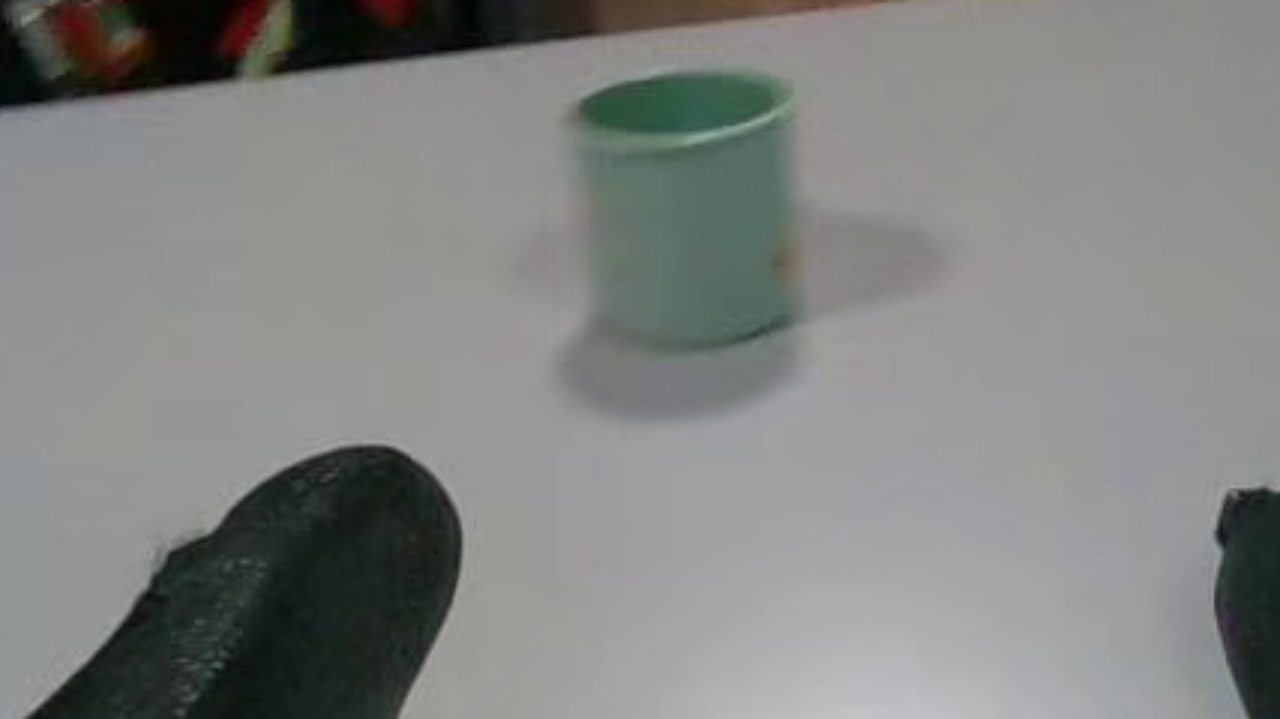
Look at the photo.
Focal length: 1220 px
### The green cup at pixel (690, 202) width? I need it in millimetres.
roughly 66 mm

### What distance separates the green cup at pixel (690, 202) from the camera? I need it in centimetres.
Looks like 36.4 cm.

